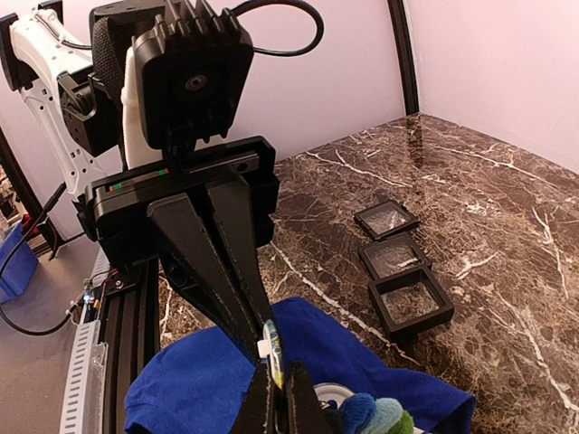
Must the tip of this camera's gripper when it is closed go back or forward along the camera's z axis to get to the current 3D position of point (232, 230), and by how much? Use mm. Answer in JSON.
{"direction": "forward", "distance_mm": 37}

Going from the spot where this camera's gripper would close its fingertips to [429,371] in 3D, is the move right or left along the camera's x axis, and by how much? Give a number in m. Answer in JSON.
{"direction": "right", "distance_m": 0.131}

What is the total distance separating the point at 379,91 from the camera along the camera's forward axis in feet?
2.374

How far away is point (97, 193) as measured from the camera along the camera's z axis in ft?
0.416

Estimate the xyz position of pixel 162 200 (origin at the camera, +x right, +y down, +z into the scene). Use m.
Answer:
(-0.052, -0.007, 0.129)

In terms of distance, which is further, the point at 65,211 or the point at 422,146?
the point at 65,211

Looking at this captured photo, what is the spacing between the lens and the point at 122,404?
27.0cm

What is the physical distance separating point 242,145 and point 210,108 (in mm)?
61

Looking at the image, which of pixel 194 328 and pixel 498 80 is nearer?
pixel 194 328

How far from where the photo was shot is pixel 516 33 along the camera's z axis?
0.380 meters

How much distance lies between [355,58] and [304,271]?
552mm

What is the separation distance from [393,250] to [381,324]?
0.360 feet

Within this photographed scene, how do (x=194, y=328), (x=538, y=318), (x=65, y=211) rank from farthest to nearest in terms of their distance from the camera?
(x=65, y=211)
(x=194, y=328)
(x=538, y=318)

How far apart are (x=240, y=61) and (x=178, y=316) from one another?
35.4 centimetres

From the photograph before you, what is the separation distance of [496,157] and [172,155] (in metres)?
0.571

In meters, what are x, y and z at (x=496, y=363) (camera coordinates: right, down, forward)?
(0.193, 0.131, 0.210)

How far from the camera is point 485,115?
1.796 ft

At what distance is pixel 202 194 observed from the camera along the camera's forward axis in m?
0.139

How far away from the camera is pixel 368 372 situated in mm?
212

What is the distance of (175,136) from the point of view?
0.108m

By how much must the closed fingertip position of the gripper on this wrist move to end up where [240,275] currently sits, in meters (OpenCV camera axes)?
(-0.017, -0.028, 0.030)

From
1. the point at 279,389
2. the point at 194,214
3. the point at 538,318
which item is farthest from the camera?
the point at 538,318

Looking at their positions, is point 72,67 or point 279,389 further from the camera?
point 72,67

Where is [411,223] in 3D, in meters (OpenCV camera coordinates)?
(0.174, 0.009, 0.390)

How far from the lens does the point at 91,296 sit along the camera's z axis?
44.1 centimetres

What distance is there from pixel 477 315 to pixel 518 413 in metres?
0.112

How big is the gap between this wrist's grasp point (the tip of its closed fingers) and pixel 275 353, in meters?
0.008
